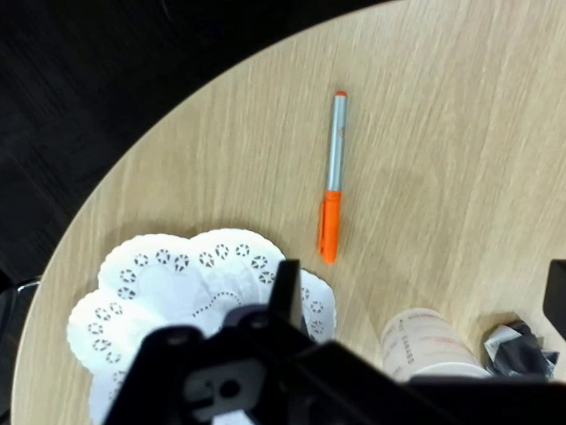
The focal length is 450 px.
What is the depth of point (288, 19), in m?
1.03
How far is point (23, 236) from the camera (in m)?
1.13
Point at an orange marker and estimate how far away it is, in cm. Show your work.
Pixel: (331, 203)
Opposite edges: (326, 262), (338, 91)
Size in pixels = √((338 − 326)² + (262 − 91)²) = 171 px
True size ≈ 14.2 cm
Depth = focal length × true size ÷ size in pixels = 450 × 14.2 ÷ 171 = 37.4 cm
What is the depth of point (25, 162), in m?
1.08
